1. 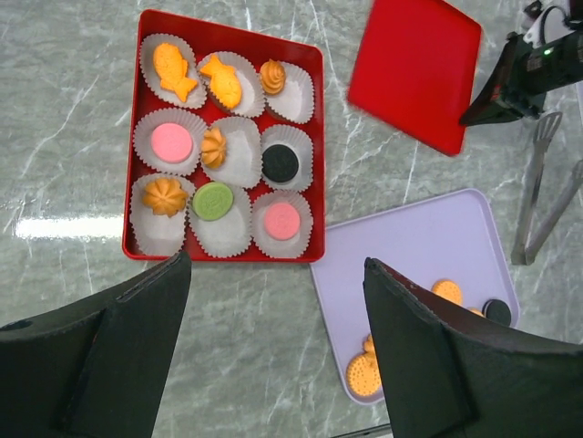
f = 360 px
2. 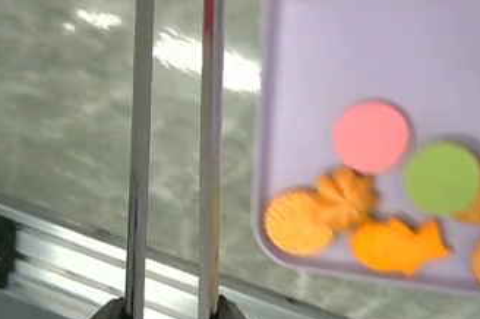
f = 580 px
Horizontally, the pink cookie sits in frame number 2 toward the right.
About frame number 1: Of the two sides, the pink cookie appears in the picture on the left.
